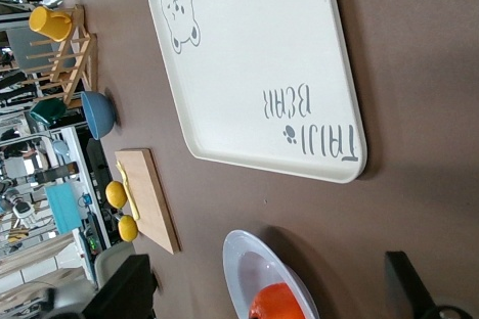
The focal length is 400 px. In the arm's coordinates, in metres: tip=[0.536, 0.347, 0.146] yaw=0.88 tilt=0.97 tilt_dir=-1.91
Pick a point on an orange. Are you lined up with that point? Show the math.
Orange: pixel (275, 307)
Spot straight below the gripper: (465, 153)
Gap right in the picture ≈ -0.154 m
Gap up in the picture ≈ -0.240 m
Picture right, in the arm's axes = (cos(yaw), sin(yaw)) = (cos(0.88), sin(0.88)) = (0.637, 0.771)
Picture up, in the arm's axes = (-sin(yaw), cos(yaw)) = (-0.771, 0.637)
Move = gap right · picture right + gap up · picture up = -0.154 · (0.637, 0.771) + (-0.240) · (-0.771, 0.637) = (0.087, -0.272) m
Target = tip + move = (0.536, 0.347) + (0.087, -0.272) = (0.623, 0.075) m
Length of the move = √(0.087² + (-0.272)²) = 0.286 m
Lined up (within 0.02 m)? 0.286 ≥ 0.02, so no
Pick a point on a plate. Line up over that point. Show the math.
Plate: pixel (253, 268)
Spot straight below the gripper: (465, 153)
Gap right in the picture ≈ -0.242 m
Gap up in the picture ≈ -0.266 m
Picture right, in the arm's axes = (cos(yaw), sin(yaw)) = (cos(0.88), sin(0.88)) = (0.637, 0.771)
Picture up, in the arm's axes = (-sin(yaw), cos(yaw)) = (-0.771, 0.637)
Move = gap right · picture right + gap up · picture up = -0.242 · (0.637, 0.771) + (-0.266) · (-0.771, 0.637) = (0.051, -0.356) m
Target = tip + move = (0.536, 0.347) + (0.051, -0.356) = (0.587, -0.009) m
Length of the move = √(0.051² + (-0.356)²) = 0.360 m
Lined up before moving (within 0.02 m)? 0.360 ≥ 0.02, so no
